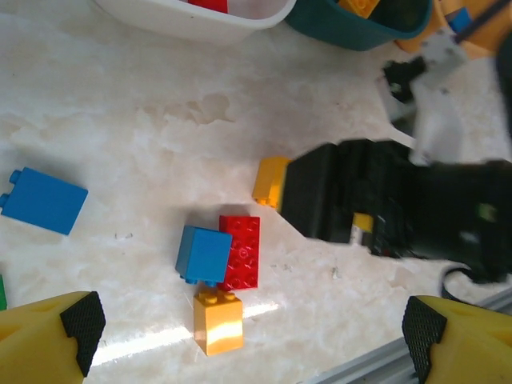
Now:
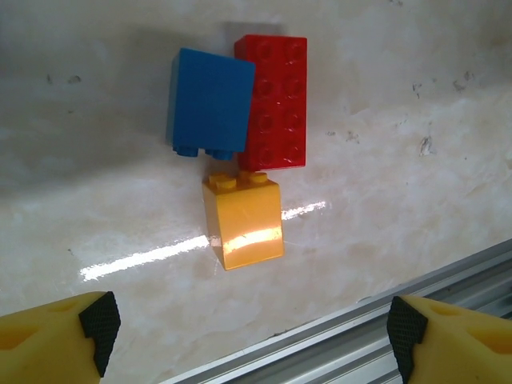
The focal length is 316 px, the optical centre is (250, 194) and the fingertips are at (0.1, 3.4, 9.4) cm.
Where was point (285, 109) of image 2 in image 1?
[247, 256]
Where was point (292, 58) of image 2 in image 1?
[251, 228]
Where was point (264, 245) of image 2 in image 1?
[231, 339]
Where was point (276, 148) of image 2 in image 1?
[241, 278]
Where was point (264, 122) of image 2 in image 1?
[235, 263]
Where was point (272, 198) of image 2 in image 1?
[237, 308]
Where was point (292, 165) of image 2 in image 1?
[250, 287]
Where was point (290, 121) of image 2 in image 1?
[249, 262]
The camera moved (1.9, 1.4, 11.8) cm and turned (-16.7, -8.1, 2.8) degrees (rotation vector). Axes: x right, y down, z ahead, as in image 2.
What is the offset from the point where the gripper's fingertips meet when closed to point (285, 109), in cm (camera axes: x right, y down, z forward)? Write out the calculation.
In image 1: (247, 256)
Lens distortion: small
With the camera's turn undone = (247, 256) rotated by (16.7, 8.1, -2.8) degrees = (293, 162)
Disparity in y = 162 - 109 = 53 px
Pixels from centre = 162 - 194 = -32 px
Depth = (focal length · move down - pixels from centre · move ahead) / disparity = (316 · 1.4 - (-32) · 11.8) / 53 = (442.4 - (-377.6)) / 53 = 820 / 53 = 15.5 cm
Right of the camera = (x - centre x) · depth / focal length = (285 - 250) · 15.5 / 316 = 1.7 cm
Down from the camera = (y - centre y) · depth / focal length = (109 - 194) · 15.5 / 316 = -4.2 cm
Offset = (right, down, depth) - fingertips = (1.7, -4.2, 15.5) - (0.1, 3.4, 9.4) = (1.6, -7.6, 6.1) cm
Between the fingers? no
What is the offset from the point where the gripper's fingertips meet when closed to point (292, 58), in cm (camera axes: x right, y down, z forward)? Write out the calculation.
In image 1: (251, 228)
Lens distortion: small
With the camera's turn undone = (251, 228) rotated by (16.7, 8.1, -2.8) degrees = (296, 134)
Disparity in y = 134 - 58 = 76 px
Pixels from centre = 134 - 194 = -60 px
Depth = (focal length · move down - pixels from centre · move ahead) / disparity = (316 · 1.4 - (-60) · 11.8) / 76 = (442.4 - (-708)) / 76 = 1150.4 / 76 = 15.1 cm
Right of the camera = (x - centre x) · depth / focal length = (292 - 250) · 15.1 / 316 = 2.0 cm
Down from the camera = (y - centre y) · depth / focal length = (58 - 194) · 15.1 / 316 = -6.5 cm
Offset = (right, down, depth) - fingertips = (2.0, -6.5, 15.1) - (0.1, 3.4, 9.4) = (1.9, -9.9, 5.7) cm
Between the fingers? no
